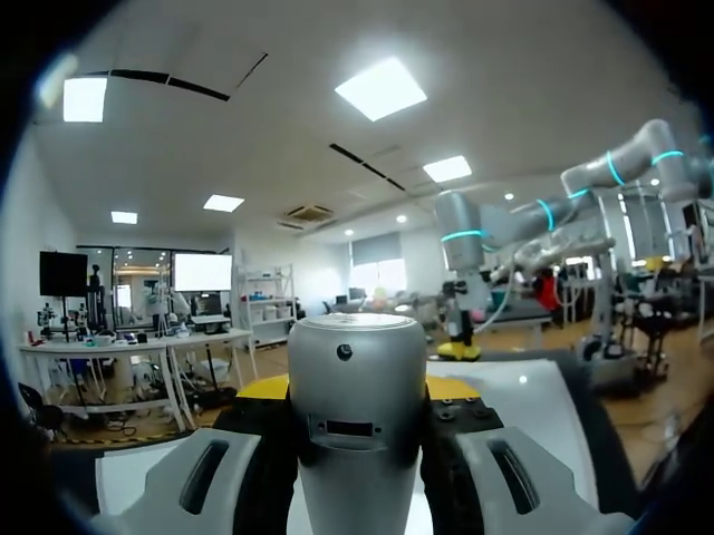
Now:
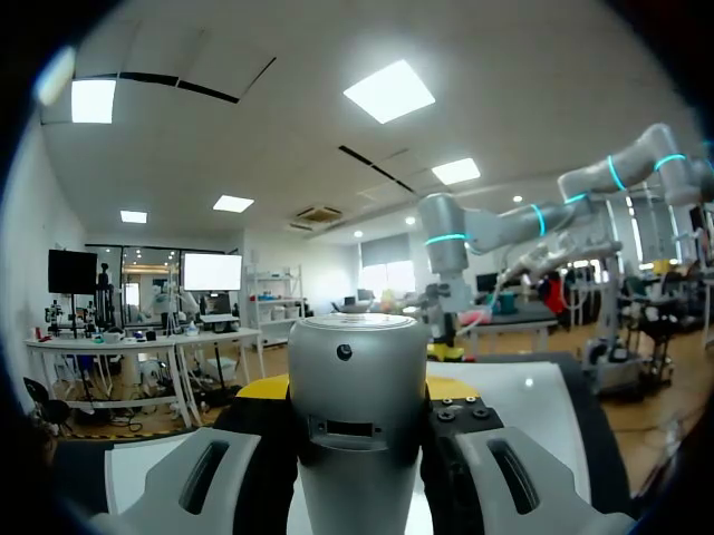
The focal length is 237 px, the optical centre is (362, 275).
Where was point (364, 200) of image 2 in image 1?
[354, 198]
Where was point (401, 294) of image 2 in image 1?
[392, 293]
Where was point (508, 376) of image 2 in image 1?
[504, 374]
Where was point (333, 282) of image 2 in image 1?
[323, 281]
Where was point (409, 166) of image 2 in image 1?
[401, 164]
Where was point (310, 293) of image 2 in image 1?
[301, 293]
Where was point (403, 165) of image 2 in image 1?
[394, 163]
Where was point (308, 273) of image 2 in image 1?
[299, 272]
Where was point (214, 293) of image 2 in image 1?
[205, 294]
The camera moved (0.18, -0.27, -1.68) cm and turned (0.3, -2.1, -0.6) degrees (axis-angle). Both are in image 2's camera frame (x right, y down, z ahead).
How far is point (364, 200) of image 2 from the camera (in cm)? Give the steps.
Same point in image 1: (354, 198)
Lens distortion: small
With the camera's turn undone = (354, 198) rotated by (-0.3, 2.1, 0.6) degrees = (363, 199)
Shift in x = 363 - 364 = -1 px, too small to triangulate
Estimated depth ≈ 402.7 cm
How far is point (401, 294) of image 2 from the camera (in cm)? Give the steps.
Same point in image 1: (392, 293)
Lens distortion: small
With the camera's turn undone = (392, 293) rotated by (-0.3, 2.1, 0.6) degrees = (401, 295)
Shift in y = 295 - 294 = 1 px, too small to triangulate
Estimated depth ≈ 536.0 cm
